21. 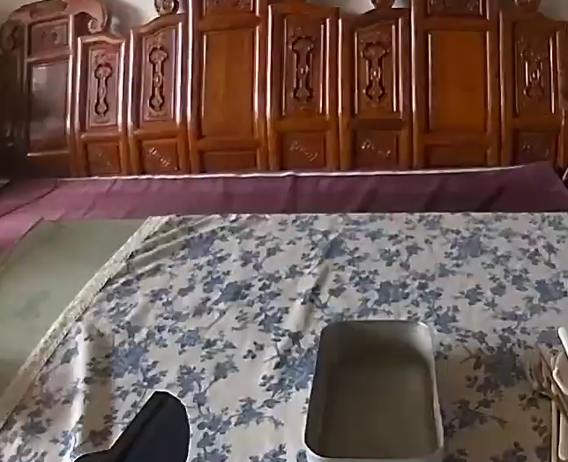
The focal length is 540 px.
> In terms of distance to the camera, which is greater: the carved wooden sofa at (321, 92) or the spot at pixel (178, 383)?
the carved wooden sofa at (321, 92)
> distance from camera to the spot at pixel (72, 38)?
around 176 centimetres
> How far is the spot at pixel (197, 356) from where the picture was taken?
around 66 centimetres
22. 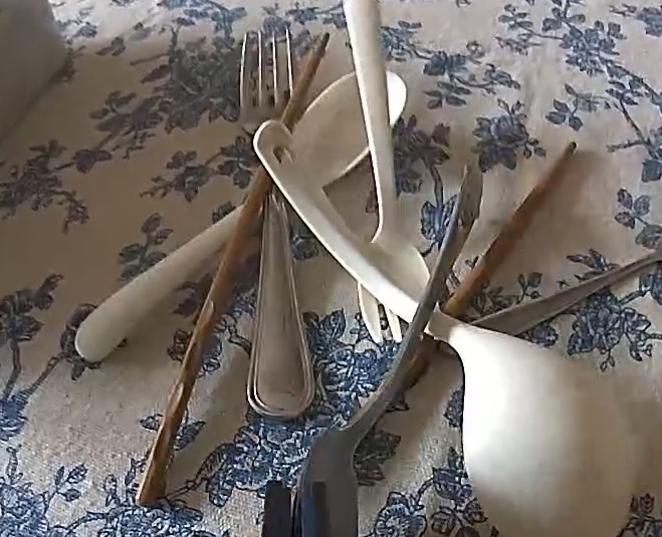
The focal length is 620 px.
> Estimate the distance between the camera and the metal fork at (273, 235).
around 21 centimetres
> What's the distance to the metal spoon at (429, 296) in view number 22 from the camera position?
around 19 centimetres
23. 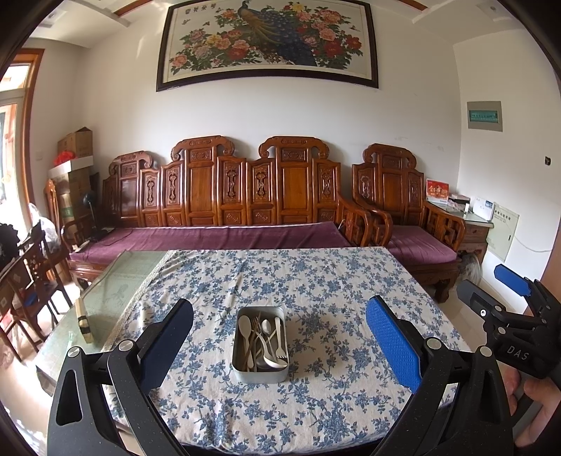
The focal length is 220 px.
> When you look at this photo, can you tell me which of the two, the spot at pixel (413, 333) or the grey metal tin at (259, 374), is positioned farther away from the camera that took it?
the grey metal tin at (259, 374)
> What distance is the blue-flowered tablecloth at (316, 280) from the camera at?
around 77 centimetres
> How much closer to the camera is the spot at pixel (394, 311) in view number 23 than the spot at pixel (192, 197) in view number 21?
93 centimetres
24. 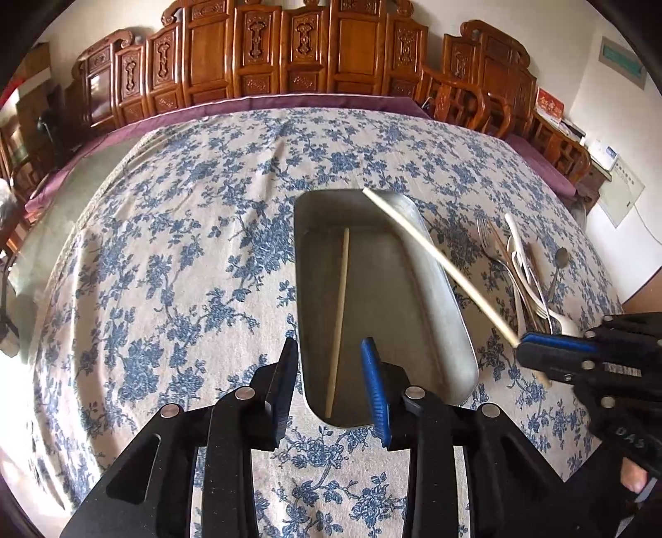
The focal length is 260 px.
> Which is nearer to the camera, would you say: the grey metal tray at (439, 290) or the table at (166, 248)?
the grey metal tray
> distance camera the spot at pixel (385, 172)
around 36 centimetres
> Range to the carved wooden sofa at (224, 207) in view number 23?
around 157 centimetres
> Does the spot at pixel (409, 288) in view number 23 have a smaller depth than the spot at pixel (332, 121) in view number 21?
yep
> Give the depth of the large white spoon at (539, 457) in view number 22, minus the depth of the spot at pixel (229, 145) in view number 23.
-133 centimetres
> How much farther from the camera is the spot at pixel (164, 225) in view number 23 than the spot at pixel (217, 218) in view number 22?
135 centimetres
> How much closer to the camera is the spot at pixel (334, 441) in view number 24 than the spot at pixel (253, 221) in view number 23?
142 centimetres
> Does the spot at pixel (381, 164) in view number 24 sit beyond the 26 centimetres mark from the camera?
yep
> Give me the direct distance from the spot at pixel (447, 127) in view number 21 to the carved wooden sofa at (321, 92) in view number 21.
around 40 centimetres
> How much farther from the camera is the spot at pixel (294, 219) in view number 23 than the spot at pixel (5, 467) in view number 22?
144 centimetres
